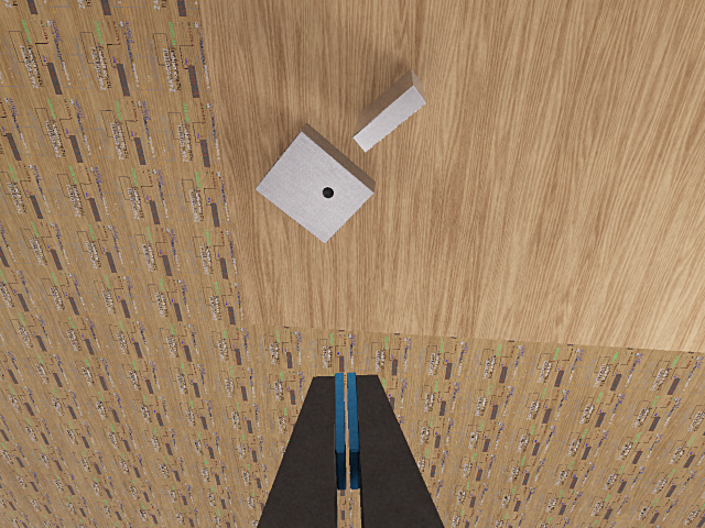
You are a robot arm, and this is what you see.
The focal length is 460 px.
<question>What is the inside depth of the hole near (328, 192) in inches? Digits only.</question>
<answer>0.9</answer>
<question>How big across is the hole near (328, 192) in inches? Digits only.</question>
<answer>0.5</answer>
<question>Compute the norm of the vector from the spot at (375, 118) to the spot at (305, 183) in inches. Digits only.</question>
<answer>4.6</answer>
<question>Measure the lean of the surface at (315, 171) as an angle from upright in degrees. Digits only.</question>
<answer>90</answer>
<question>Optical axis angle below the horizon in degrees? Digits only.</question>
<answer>58</answer>
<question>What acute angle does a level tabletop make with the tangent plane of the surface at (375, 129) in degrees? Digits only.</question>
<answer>1</answer>
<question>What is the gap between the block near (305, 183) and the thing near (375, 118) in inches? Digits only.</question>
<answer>1.5</answer>
